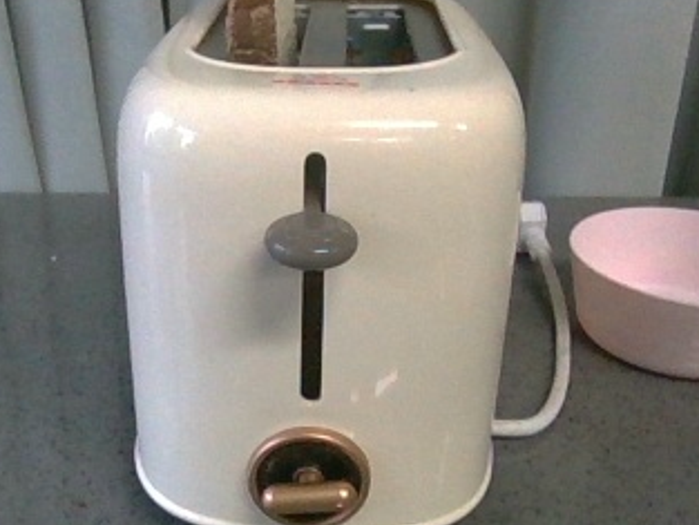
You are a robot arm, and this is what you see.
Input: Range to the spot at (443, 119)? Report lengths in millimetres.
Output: 251
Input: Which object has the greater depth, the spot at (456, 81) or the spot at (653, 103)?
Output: spot at (653, 103)
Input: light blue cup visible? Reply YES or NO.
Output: NO
